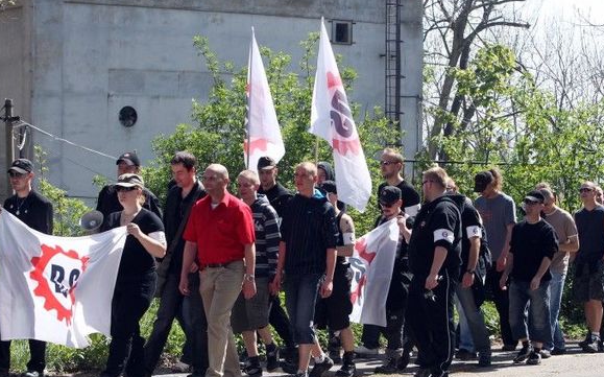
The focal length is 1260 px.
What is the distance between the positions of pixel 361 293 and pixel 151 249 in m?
3.02

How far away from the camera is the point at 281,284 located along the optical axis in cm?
1173

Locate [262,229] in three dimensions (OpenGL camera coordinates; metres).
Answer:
(-0.36, -0.37, -11.56)

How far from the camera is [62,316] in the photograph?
11.2 metres

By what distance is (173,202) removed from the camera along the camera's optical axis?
11.7 metres

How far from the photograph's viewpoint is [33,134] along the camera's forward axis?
107 feet

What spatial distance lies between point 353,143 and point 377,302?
1.79 m

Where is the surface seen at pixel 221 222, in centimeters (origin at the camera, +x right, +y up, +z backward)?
(-68, -29, -1075)

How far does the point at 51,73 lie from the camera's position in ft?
107

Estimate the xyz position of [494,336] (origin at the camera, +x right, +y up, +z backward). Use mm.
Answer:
(2423, -1860, -15797)

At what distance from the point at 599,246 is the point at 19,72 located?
2161cm

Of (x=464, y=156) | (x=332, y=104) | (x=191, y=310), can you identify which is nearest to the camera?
(x=191, y=310)

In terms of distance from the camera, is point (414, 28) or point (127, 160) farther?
point (414, 28)

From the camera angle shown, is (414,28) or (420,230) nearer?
(420,230)

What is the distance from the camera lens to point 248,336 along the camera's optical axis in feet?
39.3

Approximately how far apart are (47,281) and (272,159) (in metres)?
2.74

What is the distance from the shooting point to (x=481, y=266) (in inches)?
514

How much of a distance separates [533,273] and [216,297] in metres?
4.14

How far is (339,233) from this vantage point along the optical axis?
478 inches

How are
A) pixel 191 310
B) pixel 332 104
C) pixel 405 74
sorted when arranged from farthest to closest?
pixel 405 74
pixel 332 104
pixel 191 310

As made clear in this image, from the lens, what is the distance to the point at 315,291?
1135cm

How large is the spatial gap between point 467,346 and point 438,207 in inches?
109
